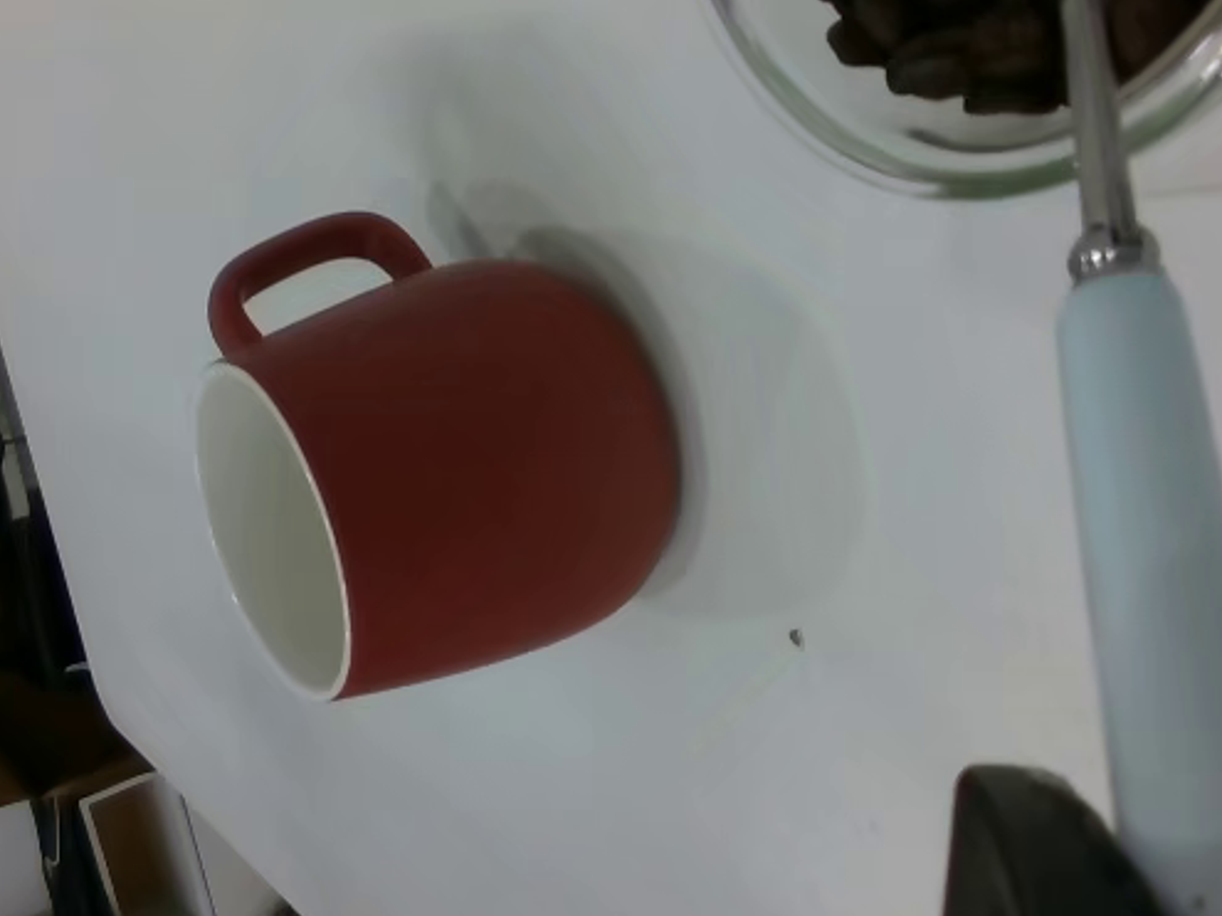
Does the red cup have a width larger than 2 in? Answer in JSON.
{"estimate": true}
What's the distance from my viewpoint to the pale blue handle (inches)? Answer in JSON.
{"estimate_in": 4.1}
